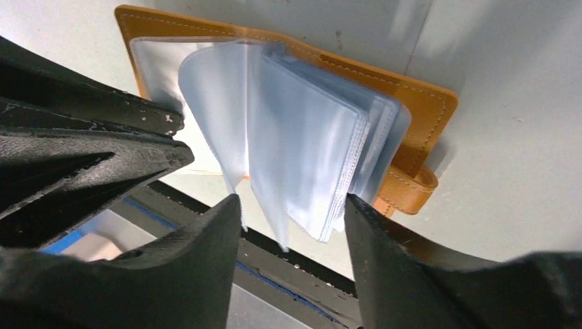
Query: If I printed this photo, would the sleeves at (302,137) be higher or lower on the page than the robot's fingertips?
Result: higher
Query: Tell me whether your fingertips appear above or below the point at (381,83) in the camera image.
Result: below
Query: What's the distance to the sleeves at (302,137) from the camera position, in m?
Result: 0.132 m
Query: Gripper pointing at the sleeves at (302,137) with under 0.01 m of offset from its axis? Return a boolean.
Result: false
